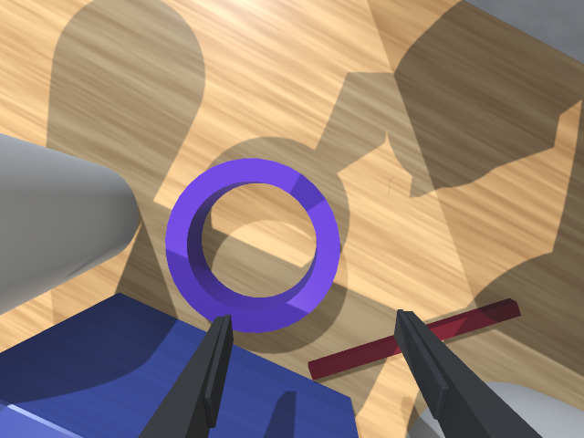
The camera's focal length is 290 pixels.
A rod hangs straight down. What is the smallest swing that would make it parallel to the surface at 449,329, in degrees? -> 90
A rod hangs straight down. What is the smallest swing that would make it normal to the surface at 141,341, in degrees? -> 90
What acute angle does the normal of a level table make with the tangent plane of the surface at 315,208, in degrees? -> 90
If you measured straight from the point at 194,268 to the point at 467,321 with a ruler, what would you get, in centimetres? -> 17.1
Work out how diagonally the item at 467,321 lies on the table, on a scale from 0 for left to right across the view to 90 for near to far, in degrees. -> 20
